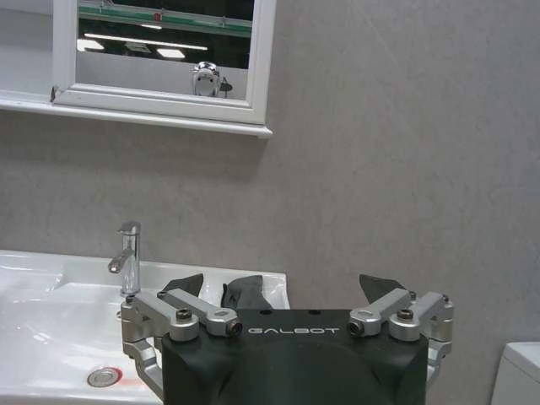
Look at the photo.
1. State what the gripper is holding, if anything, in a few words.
Nothing, its jaws are open.
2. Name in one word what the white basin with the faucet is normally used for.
Washing
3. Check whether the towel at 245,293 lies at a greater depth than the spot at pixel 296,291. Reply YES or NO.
NO
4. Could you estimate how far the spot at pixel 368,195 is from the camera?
about 0.878 m
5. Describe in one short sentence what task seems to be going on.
A robot seems to be working at a bathroom sink, perhaps to clean it or pick up the dark cloth.
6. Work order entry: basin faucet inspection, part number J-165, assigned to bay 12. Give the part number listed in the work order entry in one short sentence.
The part number is J-165.
